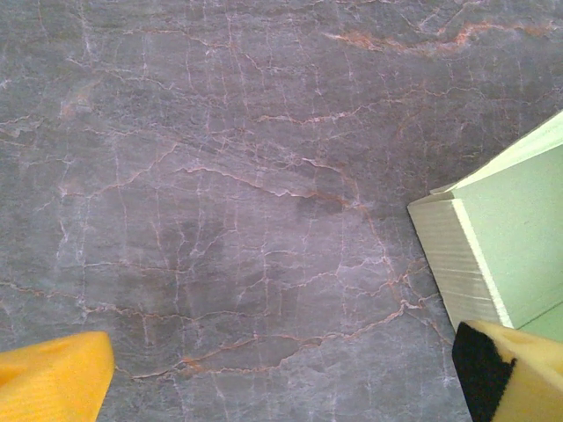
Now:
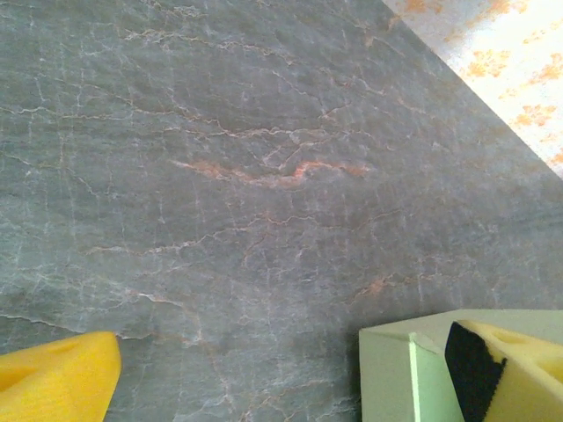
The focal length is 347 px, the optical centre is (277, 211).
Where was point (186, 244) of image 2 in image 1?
[341, 115]
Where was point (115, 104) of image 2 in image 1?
out of view
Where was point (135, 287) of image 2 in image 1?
[299, 152]
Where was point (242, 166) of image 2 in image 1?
[395, 34]
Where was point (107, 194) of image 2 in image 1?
[269, 68]
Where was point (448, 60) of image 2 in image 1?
out of view
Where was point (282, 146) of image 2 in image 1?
[441, 8]
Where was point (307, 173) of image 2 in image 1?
[471, 38]
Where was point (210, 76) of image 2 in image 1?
out of view
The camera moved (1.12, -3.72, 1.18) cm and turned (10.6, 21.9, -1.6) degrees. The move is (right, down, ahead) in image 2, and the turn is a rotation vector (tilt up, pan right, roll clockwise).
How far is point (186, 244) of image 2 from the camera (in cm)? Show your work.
Same point in image 1: (341, 115)
Lens distortion: small
Corrected for the turn = (341, 115) rotated by (-10.6, -21.9, 1.6) degrees = (208, 182)
Disparity in y = 182 - 244 = -62 px
Pixels from centre = 182 - 211 = -29 px
Depth = (focal length * move down - pixels from centre * move ahead) / disparity = (347 * (-3.72) - (-29) * 1.18) / (-62) = (-1290.84 - (-34.22)) / (-62) = -1256.62 / (-62) = 20.3 cm
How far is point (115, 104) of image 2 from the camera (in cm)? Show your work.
Same point in image 1: out of view, so can't triangulate
Estimated depth ~ 19.5 cm
